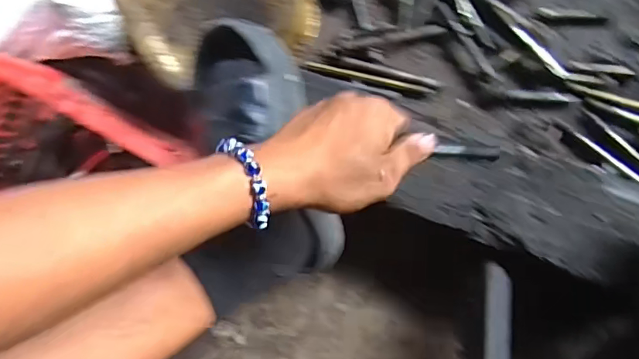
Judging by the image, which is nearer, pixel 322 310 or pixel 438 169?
pixel 438 169

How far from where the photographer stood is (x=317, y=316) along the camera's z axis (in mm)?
560

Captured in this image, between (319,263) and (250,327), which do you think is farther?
(250,327)

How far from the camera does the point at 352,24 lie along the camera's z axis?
55.7 centimetres

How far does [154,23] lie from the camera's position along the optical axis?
0.52m

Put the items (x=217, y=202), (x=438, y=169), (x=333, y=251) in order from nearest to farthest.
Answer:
(x=217, y=202) → (x=438, y=169) → (x=333, y=251)

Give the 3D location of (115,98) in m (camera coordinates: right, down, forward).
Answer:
(-0.257, -0.103, 0.624)

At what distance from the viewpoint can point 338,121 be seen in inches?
11.74

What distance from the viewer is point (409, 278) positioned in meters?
0.62

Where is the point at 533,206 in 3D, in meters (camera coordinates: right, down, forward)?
(0.191, 0.024, 0.425)

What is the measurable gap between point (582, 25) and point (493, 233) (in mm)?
265

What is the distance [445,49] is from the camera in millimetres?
529

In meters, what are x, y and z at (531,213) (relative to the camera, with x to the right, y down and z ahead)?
(0.189, 0.030, 0.425)

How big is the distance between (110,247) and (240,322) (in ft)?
1.25

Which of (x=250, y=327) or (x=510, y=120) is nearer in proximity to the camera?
(x=510, y=120)

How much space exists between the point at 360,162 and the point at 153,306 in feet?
0.61

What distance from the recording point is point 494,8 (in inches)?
19.87

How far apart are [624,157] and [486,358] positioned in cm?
25.6

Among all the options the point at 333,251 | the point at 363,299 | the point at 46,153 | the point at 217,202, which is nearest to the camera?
the point at 217,202

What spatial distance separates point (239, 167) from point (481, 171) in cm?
25.0

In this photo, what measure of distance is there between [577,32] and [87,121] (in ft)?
1.68

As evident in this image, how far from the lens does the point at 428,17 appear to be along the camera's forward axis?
52.5 cm

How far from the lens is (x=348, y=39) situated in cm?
53.8
